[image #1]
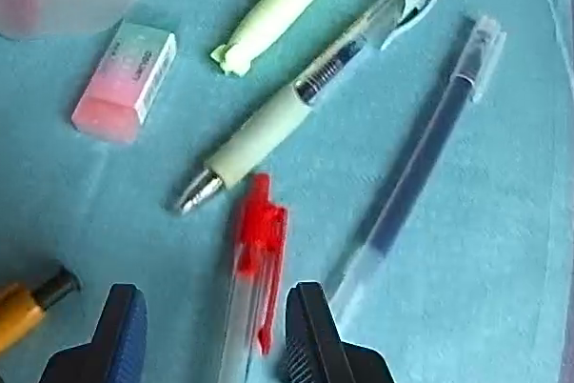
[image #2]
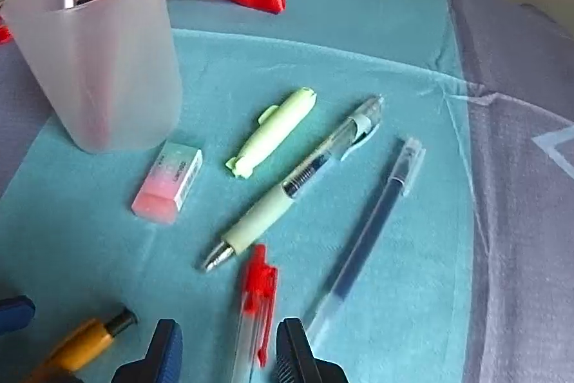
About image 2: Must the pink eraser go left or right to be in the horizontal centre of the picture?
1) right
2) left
1
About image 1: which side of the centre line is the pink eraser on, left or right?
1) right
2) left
2
